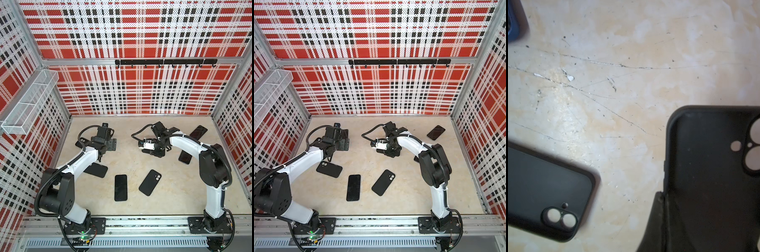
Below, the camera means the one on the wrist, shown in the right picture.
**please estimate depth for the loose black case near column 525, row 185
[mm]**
Roughly 184 mm.

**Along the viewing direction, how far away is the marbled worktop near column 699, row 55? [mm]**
Around 150 mm.

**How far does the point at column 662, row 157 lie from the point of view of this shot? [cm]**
16.5 cm or so.

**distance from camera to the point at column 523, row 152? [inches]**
Roughly 7.0 in.

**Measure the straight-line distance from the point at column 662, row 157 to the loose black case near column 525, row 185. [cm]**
It's about 15.2 cm.

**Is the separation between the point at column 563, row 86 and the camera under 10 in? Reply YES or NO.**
YES

